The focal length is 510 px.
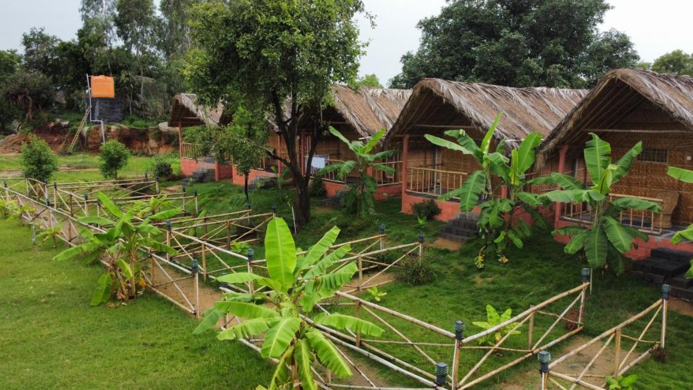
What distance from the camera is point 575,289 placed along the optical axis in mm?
7446

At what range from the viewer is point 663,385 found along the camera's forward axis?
21.0 ft

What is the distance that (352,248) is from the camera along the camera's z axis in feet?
41.6

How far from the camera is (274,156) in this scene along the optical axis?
14613 millimetres

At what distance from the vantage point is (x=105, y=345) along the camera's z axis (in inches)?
314

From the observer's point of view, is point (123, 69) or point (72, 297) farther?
point (123, 69)

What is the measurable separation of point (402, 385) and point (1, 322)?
7256 millimetres

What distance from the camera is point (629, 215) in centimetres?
1152

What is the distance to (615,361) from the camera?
6.30m

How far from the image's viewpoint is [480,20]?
83.7 feet

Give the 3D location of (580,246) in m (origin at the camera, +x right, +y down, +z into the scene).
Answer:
(4.23, 0.94, 9.11)

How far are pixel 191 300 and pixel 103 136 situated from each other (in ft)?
91.1

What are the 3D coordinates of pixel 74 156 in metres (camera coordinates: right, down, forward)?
(-17.95, -2.55, 33.57)

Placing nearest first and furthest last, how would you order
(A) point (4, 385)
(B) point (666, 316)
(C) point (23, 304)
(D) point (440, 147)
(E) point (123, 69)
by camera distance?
(A) point (4, 385) → (B) point (666, 316) → (C) point (23, 304) → (D) point (440, 147) → (E) point (123, 69)

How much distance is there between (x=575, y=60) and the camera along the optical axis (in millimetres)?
25235

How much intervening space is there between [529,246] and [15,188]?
2072 cm

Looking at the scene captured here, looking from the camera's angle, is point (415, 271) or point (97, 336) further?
point (415, 271)

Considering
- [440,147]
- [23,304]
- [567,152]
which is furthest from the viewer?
[440,147]

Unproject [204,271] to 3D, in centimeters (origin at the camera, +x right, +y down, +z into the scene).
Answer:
(-292, 157, 1041)

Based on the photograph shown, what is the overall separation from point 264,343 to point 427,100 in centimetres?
994

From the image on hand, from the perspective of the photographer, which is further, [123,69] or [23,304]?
[123,69]

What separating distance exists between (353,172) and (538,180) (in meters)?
9.56

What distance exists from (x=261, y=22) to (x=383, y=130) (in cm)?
425
